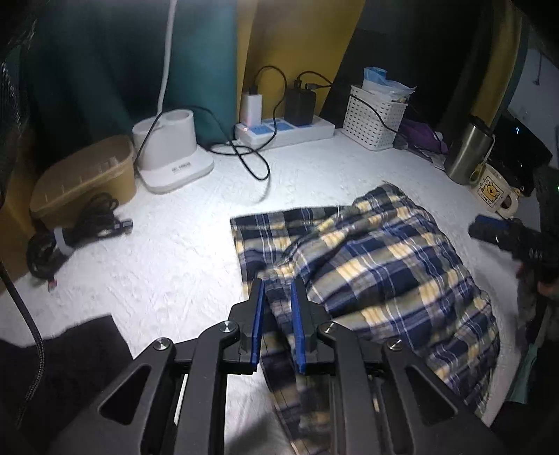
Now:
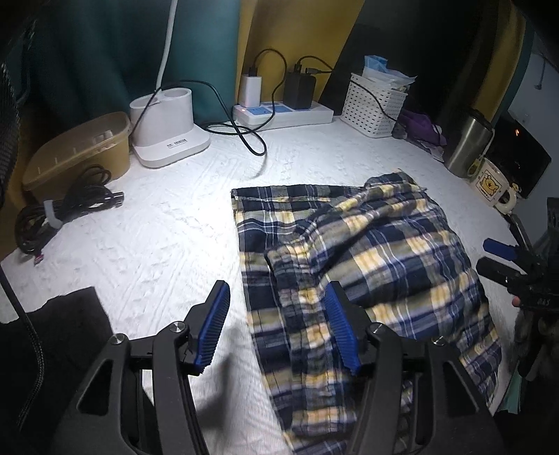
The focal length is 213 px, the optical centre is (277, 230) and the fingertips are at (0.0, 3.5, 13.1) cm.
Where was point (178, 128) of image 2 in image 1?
[181, 151]
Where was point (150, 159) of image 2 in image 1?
[156, 185]
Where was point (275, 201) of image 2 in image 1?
[272, 228]
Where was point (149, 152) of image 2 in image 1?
[154, 177]
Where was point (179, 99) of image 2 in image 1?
[181, 122]
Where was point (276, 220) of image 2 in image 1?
[274, 248]
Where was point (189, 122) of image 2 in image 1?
[192, 145]
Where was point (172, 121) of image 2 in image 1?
[175, 145]
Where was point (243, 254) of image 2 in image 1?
[246, 285]
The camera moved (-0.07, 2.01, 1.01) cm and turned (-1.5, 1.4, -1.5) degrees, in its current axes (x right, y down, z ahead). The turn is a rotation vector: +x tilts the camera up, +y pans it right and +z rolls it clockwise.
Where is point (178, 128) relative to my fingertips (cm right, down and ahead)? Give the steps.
Same point in image 1: (181, 151)
Lens distortion: too large to triangulate
Depth ≈ 25.0 cm
Right of the camera ≈ -13.8 cm
Down from the camera ≈ -14.2 cm
From the fingertips = (right, down, depth) − fingertips = (-13.8, -14.2, 25.0) − (0.0, 3.5, 13.1) = (-13.8, -17.7, 11.9) cm
Would the fingertips close on that exact spot? no
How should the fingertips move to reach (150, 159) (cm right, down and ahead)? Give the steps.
Same point in image 1: (156, 185)
Lens distortion: too large to triangulate
Depth ≈ 22.0 cm
Right of the camera ≈ -15.6 cm
Down from the camera ≈ -8.8 cm
From the fingertips = (right, down, depth) − fingertips = (-15.6, -8.8, 22.0) − (0.0, 3.5, 13.1) = (-15.6, -12.3, 8.9) cm
Would the fingertips close on that exact spot? no
